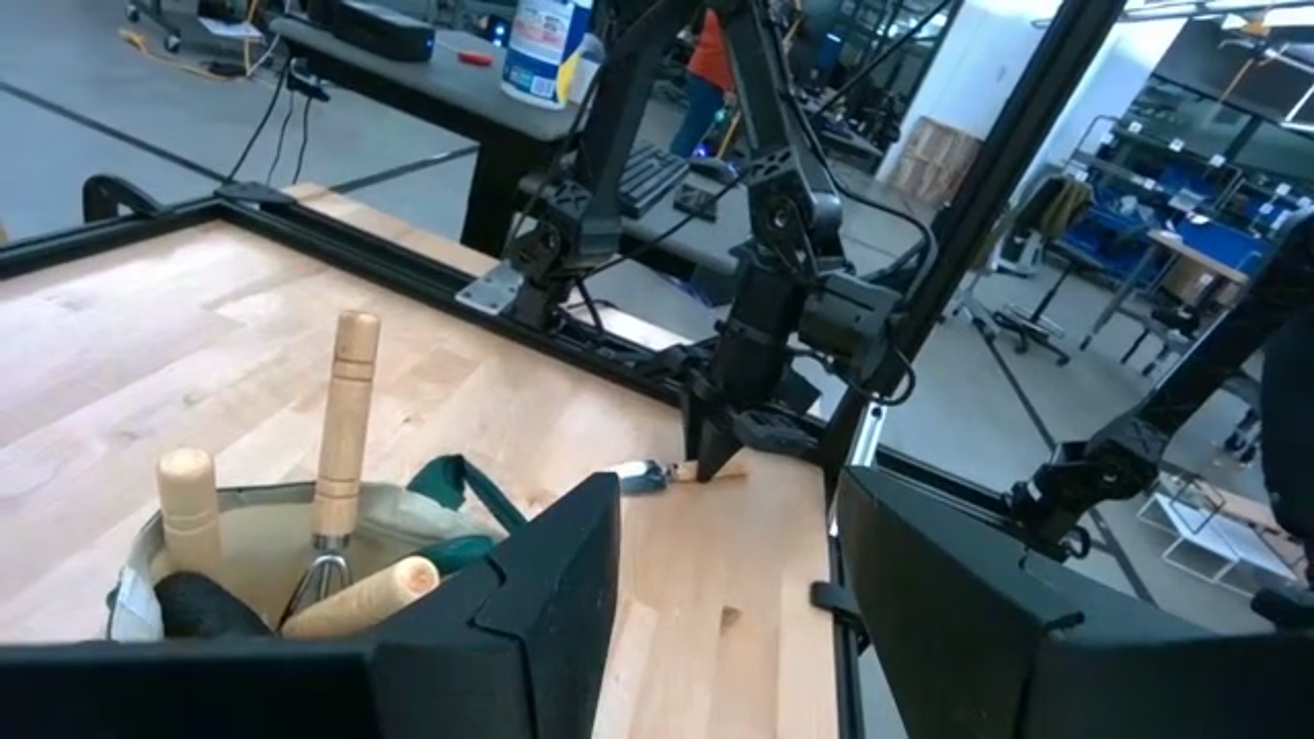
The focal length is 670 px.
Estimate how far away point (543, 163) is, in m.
1.028
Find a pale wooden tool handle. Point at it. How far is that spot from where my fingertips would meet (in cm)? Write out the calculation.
Where the fingertips would meet: at (723, 491), depth ≈ 11.0 cm
Pale wooden tool handle: at (358, 325), depth ≈ 26.9 cm
Forward = object depth − fingertip depth = 26.9 − 11.0 = 15.9 cm
Right of the fingertips ≈ -13.4 cm
Down from the fingertips ≈ -3.9 cm
Distance = √(forward² + right² + down²) = √(15.9² + (-13.4)² + (-3.9)²) = 21.2 cm
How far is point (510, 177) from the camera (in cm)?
102.9
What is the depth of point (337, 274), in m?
0.721
